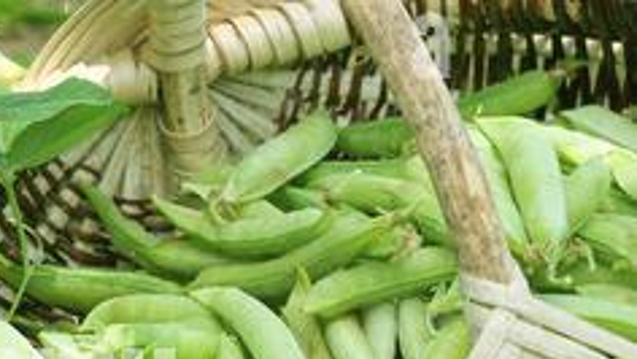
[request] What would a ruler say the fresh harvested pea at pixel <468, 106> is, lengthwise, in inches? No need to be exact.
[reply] approximately 3 inches
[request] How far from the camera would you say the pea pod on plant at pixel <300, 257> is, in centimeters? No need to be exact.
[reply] approximately 110 centimeters
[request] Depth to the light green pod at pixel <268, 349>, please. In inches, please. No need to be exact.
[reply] approximately 42 inches
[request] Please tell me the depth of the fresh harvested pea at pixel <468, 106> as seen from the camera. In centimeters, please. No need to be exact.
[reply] approximately 117 centimeters
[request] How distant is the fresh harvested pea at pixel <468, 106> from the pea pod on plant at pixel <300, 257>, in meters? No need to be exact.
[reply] approximately 0.11 meters
